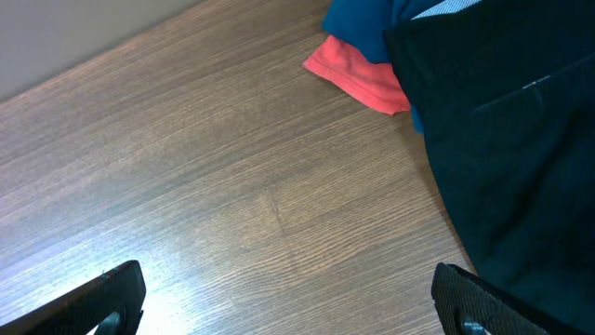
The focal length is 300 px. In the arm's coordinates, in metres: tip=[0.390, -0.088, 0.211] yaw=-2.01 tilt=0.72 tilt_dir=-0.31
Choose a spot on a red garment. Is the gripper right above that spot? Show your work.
Red garment: pixel (366, 79)
Where the gripper would land: (319, 261)
Error right in the picture ~ 0.057 m
Error up in the picture ~ 0.203 m
Picture right, in the arm's axes = (cos(yaw), sin(yaw)) = (cos(-2.01), sin(-2.01)) = (-0.425, -0.905)
Picture up, in the arm's axes = (-sin(yaw), cos(yaw)) = (0.905, -0.425)
Move = error right * picture right + error up * picture up = 0.057 * (-0.425, -0.905) + 0.203 * (0.905, -0.425) = (0.159, -0.138) m
Target = tip + move = (0.390, -0.088) + (0.159, -0.138) = (0.549, -0.226) m
Distance to move = sqrt(0.159**2 + (-0.138)**2) = 0.211 m
Lined up (within 0.02 m)? 0.211 >= 0.02, so no
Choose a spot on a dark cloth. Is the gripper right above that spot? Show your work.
Dark cloth: pixel (358, 20)
Where the gripper would land: (319, 261)
Error right in the picture ~ 0.048 m
Error up in the picture ~ 0.264 m
Picture right, in the arm's axes = (cos(yaw), sin(yaw)) = (cos(-2.01), sin(-2.01)) = (-0.425, -0.905)
Picture up, in the arm's axes = (-sin(yaw), cos(yaw)) = (0.905, -0.425)
Move = error right * picture right + error up * picture up = 0.048 * (-0.425, -0.905) + 0.264 * (0.905, -0.425) = (0.219, -0.156) m
Target = tip + move = (0.390, -0.088) + (0.219, -0.156) = (0.609, -0.244) m
Distance to move = sqrt(0.219**2 + (-0.156)**2) = 0.269 m
Lined up (within 0.02 m)? 0.269 >= 0.02, so no
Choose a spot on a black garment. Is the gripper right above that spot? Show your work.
Black garment: pixel (495, 60)
Where the gripper would land: (319, 261)
Error right in the picture ~ 0.171 m
Error up in the picture ~ 0.186 m
Picture right, in the arm's axes = (cos(yaw), sin(yaw)) = (cos(-2.01), sin(-2.01)) = (-0.425, -0.905)
Picture up, in the arm's axes = (-sin(yaw), cos(yaw)) = (0.905, -0.425)
Move = error right * picture right + error up * picture up = 0.171 * (-0.425, -0.905) + 0.186 * (0.905, -0.425) = (0.096, -0.234) m
Target = tip + move = (0.390, -0.088) + (0.096, -0.234) = (0.486, -0.322) m
Distance to move = sqrt(0.096**2 + (-0.234)**2) = 0.253 m
Lined up (within 0.02 m)? 0.253 >= 0.02, so no
